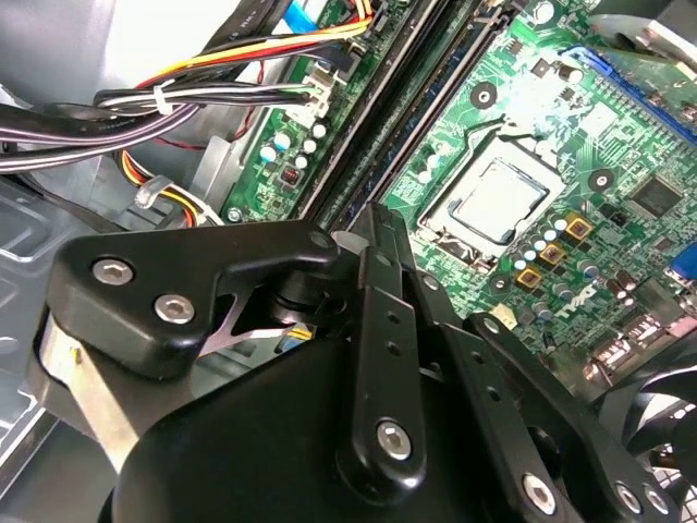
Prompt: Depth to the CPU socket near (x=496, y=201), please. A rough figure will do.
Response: The camera is 22 centimeters from the CPU socket near (x=496, y=201).

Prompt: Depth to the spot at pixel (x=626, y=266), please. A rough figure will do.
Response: The camera is 24 centimeters from the spot at pixel (x=626, y=266).

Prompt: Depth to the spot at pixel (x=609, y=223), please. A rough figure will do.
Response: The camera is 23 centimeters from the spot at pixel (x=609, y=223).

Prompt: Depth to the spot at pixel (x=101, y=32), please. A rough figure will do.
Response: The camera is 21 centimeters from the spot at pixel (x=101, y=32).

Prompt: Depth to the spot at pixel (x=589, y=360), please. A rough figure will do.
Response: The camera is 27 centimeters from the spot at pixel (x=589, y=360).

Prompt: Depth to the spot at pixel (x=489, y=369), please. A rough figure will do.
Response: The camera is 9 centimeters from the spot at pixel (x=489, y=369).

